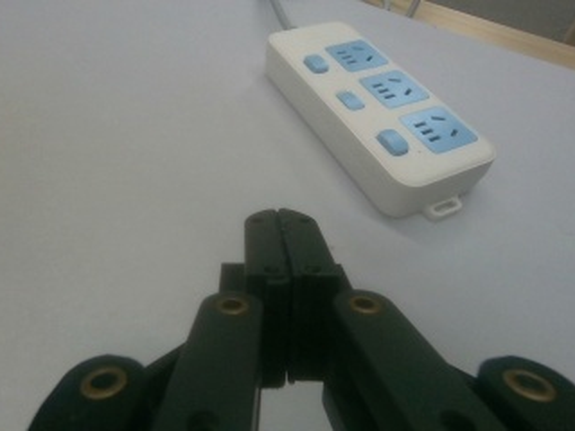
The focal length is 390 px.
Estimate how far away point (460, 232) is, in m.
0.22
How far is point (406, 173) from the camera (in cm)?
20.5
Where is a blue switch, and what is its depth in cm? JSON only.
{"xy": [392, 139], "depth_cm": 21.7}
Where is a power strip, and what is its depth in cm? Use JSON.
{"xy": [412, 155], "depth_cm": 21.3}
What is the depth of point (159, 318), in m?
0.18
